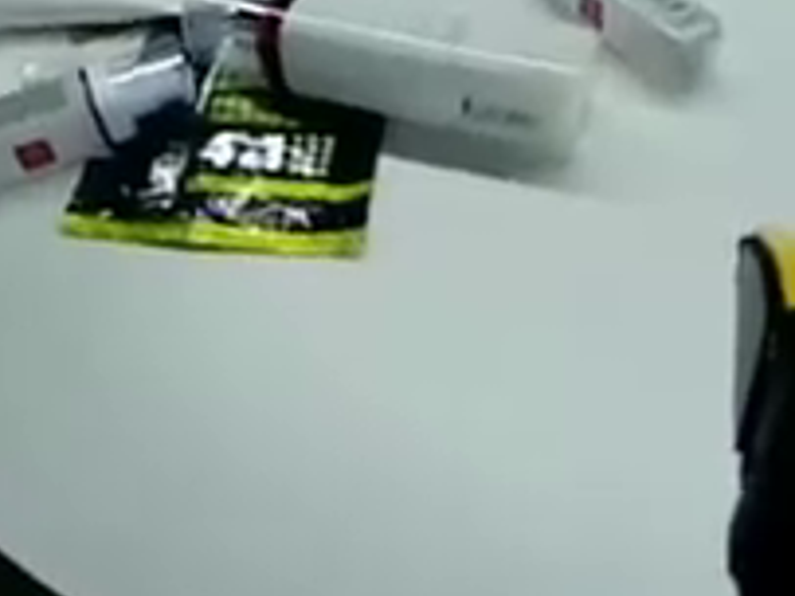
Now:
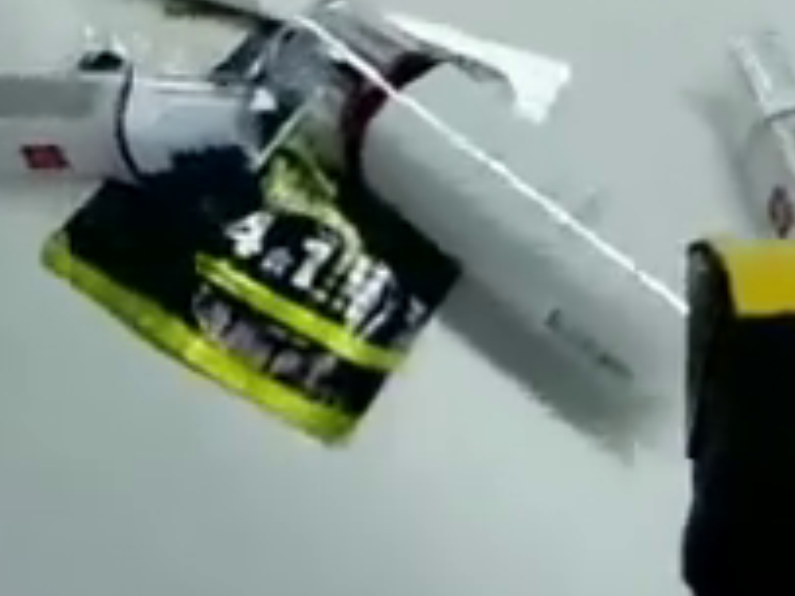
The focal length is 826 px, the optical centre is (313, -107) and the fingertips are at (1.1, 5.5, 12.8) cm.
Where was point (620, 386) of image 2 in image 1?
[533, 134]
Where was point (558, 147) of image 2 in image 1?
[415, 3]
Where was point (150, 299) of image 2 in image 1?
[162, 222]
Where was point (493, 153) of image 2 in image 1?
[372, 24]
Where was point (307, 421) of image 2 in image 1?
[322, 249]
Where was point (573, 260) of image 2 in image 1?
[463, 61]
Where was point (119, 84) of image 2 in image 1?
[77, 77]
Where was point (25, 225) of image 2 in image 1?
[36, 215]
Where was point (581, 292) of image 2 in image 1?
[477, 76]
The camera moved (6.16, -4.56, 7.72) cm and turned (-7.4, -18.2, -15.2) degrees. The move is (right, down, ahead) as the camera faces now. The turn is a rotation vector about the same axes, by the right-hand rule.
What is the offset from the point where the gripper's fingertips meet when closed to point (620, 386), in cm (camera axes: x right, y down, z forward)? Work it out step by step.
In image 1: (533, 134)
Lens distortion: too large to triangulate
Depth by eye ≈ 17.5 cm
Right of the camera ≈ 7.9 cm
Down from the camera ≈ 12.8 cm
Offset = (right, down, depth) - fingertips = (7.9, 12.8, 17.5) - (1.1, 5.5, 12.8) = (6.8, 7.3, 4.7) cm
Between the fingers? no
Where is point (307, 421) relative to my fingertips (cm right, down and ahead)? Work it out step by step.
In image 1: (322, 249)
Lens distortion: too large to triangulate
Depth by eye ≈ 18.7 cm
Right of the camera ≈ -0.2 cm
Down from the camera ≈ 14.1 cm
Offset = (right, down, depth) - fingertips = (-0.2, 14.1, 18.7) - (1.1, 5.5, 12.8) = (-1.3, 8.6, 5.9) cm
Between the fingers? no
